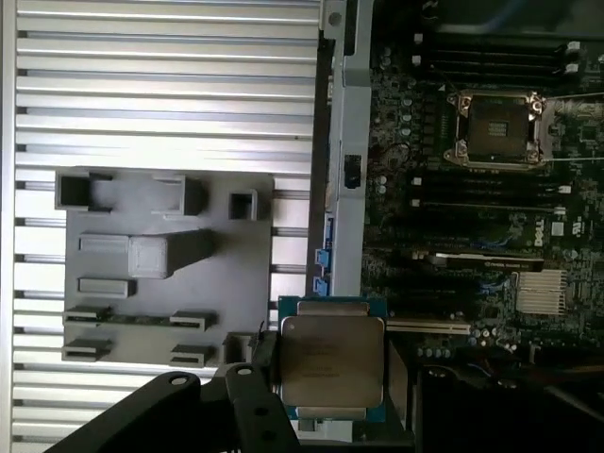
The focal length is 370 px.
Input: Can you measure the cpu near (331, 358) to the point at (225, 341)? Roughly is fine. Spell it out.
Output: Twenty-four centimetres
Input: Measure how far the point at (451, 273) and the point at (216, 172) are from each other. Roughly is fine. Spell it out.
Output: Twenty-six centimetres
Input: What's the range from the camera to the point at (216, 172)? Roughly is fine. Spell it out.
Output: Thirty-nine centimetres
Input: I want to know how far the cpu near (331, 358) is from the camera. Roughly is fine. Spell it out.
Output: Sixteen centimetres
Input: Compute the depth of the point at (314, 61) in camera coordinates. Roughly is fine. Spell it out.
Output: Thirty-nine centimetres
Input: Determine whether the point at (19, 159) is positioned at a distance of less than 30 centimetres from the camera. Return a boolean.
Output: False
